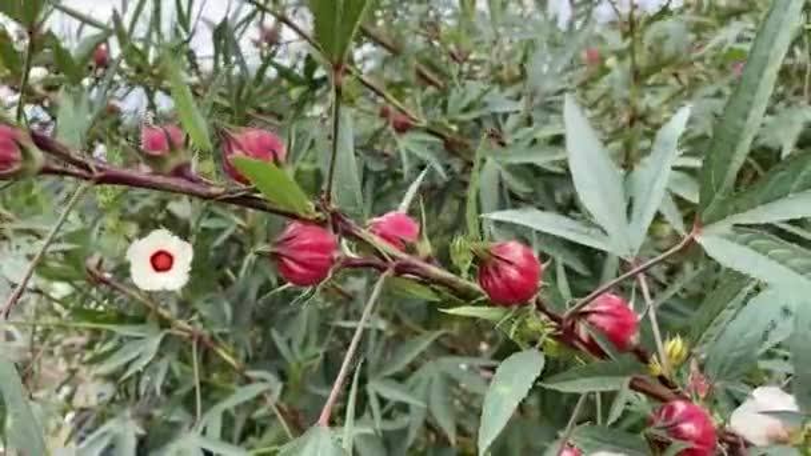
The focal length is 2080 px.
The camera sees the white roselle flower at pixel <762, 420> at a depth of 110 centimeters.
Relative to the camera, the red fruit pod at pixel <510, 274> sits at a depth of 105 centimeters.
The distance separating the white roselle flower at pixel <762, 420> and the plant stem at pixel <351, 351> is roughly 22 centimeters.
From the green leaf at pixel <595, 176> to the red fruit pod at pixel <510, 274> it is 8 centimeters.
